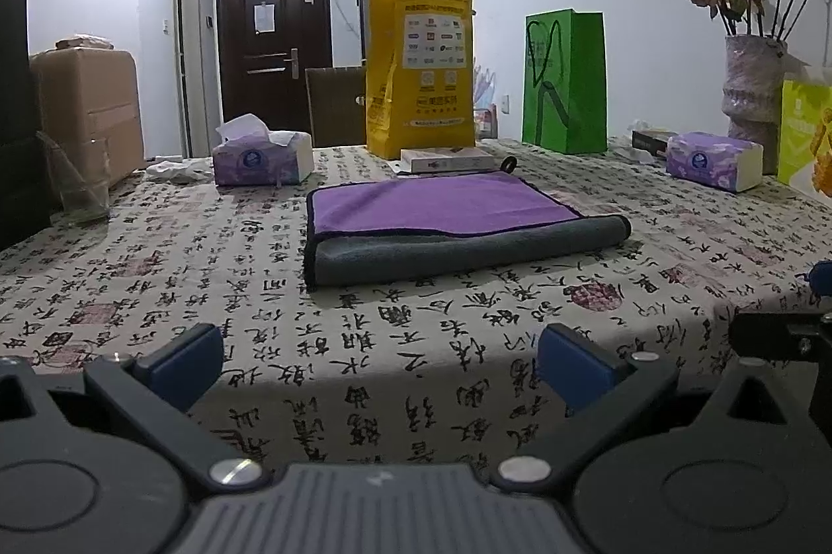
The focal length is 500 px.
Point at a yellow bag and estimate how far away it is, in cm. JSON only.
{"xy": [419, 57], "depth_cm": 80.9}
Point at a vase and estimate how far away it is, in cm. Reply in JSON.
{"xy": [754, 59], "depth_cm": 63.5}
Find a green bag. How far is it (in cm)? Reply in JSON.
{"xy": [563, 41], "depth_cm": 84.3}
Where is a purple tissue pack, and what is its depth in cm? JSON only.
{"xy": [713, 161], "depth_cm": 59.7}
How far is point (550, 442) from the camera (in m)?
0.065
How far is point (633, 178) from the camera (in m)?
0.679
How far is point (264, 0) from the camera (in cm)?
472.6
